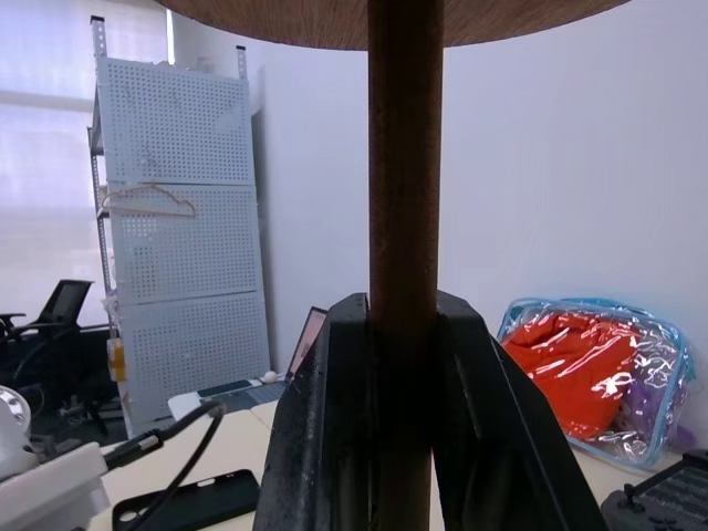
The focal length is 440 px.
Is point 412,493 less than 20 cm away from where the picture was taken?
yes
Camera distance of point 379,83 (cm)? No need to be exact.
Its depth is about 7 cm.
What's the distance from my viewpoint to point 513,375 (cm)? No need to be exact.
Close to 7 cm.
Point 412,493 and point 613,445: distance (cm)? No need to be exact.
Approximately 57 cm.
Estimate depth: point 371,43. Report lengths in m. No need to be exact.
Around 0.08 m.
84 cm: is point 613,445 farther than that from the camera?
no
